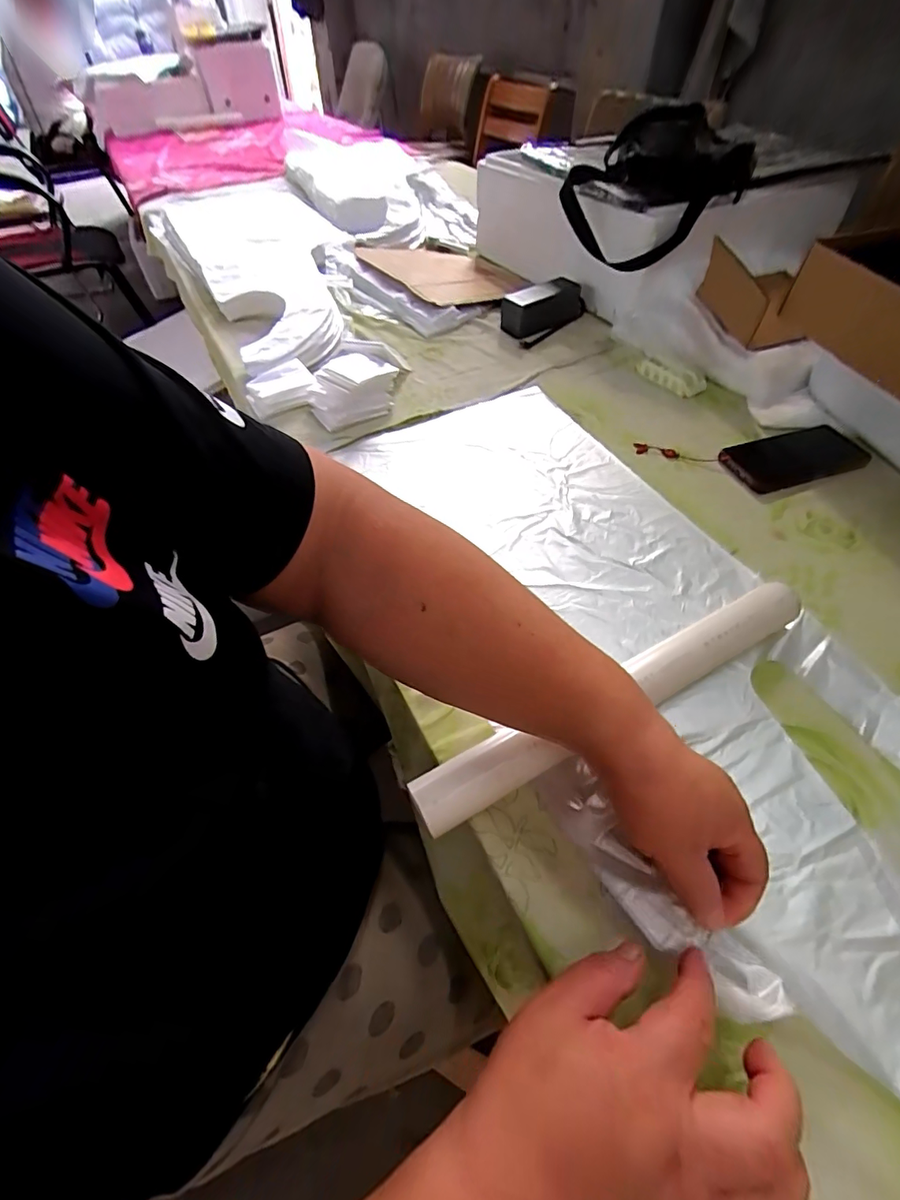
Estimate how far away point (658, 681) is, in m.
0.353
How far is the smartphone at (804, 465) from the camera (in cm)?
58.7
